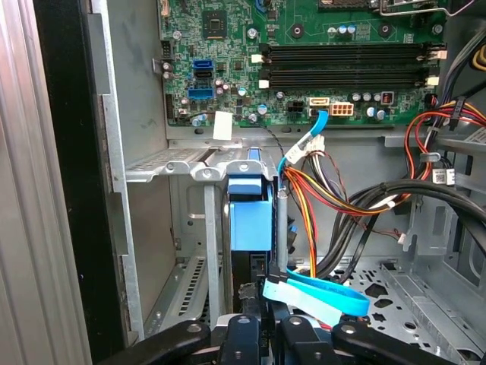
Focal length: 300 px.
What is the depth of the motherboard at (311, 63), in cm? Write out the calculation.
Physical span ~ 23.8 cm
Edge pixels: (162, 63), (439, 63)
Span in pixels = 439 - 162 = 277 px
Depth = focal length * physical span / span in pixels = 300 * 23.8 / 277 = 25.8 cm
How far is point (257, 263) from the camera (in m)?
0.163
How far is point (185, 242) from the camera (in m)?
0.323
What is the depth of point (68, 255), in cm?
33.8
